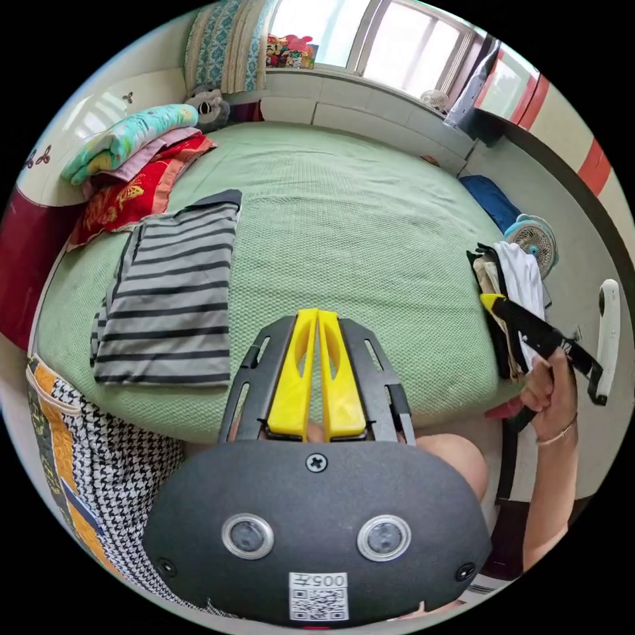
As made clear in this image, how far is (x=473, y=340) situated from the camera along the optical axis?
343mm

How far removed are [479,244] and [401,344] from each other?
43.4 cm

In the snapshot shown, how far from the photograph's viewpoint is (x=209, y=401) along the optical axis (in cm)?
23.6

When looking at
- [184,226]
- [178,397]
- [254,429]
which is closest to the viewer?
[254,429]

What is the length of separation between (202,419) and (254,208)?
43.7cm

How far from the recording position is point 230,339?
270mm

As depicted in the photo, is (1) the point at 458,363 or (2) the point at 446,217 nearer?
(1) the point at 458,363

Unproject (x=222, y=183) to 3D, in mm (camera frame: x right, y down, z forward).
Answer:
(-289, -409, 415)

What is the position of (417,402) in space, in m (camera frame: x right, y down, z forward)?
(0.170, 0.140, 0.281)

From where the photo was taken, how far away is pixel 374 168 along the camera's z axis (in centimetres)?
62.7

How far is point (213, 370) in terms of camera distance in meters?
0.247

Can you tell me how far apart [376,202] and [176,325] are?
1.885 feet

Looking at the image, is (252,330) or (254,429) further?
(252,330)

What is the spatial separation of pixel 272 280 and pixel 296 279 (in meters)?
0.040

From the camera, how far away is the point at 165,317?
0.764ft

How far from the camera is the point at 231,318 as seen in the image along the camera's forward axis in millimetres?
279

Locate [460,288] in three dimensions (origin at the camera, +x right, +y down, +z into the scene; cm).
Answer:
(36.3, -8.6, 39.5)

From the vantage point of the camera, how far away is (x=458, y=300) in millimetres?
379

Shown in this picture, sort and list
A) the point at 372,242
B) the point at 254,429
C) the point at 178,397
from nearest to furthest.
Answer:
the point at 254,429
the point at 178,397
the point at 372,242

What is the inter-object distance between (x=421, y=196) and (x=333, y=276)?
61.5cm

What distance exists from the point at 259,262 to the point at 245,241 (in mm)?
62

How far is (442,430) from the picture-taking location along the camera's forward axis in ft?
1.065

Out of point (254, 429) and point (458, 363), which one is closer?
point (254, 429)
